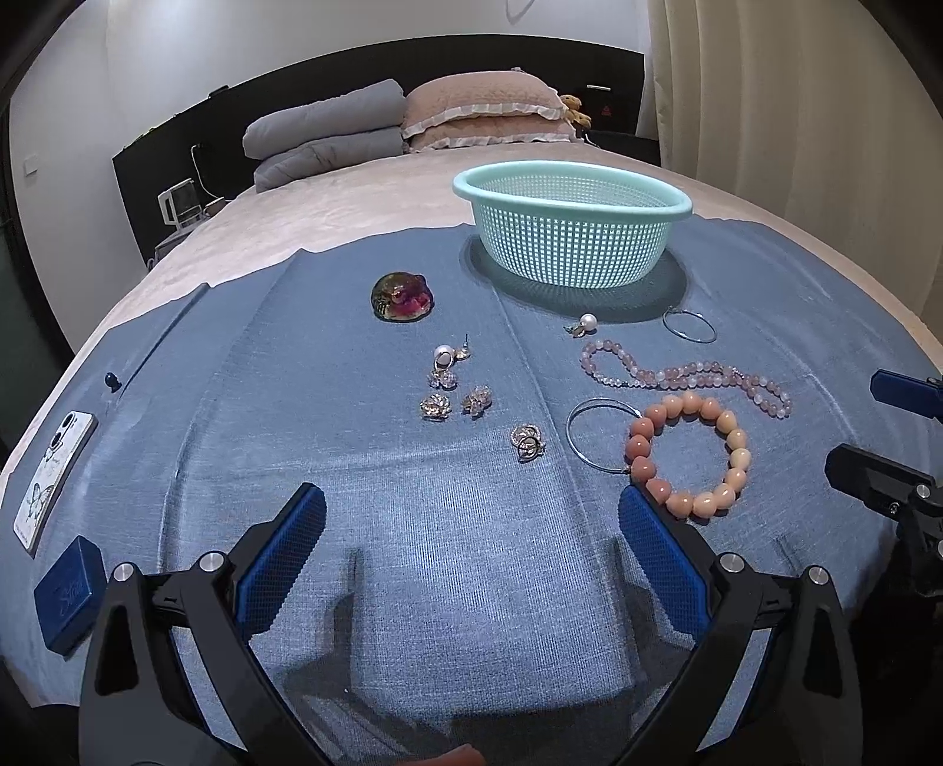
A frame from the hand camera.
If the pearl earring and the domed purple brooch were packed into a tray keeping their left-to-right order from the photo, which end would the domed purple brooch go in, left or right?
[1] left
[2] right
1
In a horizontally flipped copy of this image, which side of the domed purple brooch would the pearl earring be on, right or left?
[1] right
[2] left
2
